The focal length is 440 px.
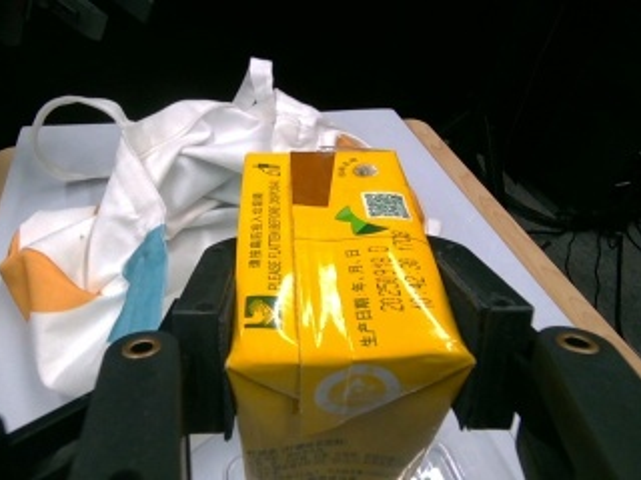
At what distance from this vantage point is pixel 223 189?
1.392 ft

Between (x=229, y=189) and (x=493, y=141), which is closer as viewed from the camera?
(x=229, y=189)

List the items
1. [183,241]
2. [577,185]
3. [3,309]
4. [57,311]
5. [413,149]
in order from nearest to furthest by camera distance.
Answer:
1. [57,311]
2. [3,309]
3. [183,241]
4. [413,149]
5. [577,185]

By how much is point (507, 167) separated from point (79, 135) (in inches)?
58.32

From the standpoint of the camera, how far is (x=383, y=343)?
6.4 centimetres

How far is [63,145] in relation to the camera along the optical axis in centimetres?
49.4

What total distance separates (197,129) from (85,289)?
0.609 feet

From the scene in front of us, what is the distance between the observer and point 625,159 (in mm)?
1402

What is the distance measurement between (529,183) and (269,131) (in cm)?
144.0

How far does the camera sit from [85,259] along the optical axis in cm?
33.2

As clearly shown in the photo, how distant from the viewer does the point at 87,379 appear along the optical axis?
277mm

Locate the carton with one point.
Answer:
[337, 301]

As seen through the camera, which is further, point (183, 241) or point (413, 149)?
point (413, 149)

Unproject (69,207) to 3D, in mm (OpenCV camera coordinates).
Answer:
(-256, -34, 428)

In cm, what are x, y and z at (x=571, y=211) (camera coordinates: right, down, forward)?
(88.2, -10.3, 157.9)

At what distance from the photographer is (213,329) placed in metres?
0.061

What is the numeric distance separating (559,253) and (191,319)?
167.9 cm

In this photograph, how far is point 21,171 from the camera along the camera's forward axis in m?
0.455
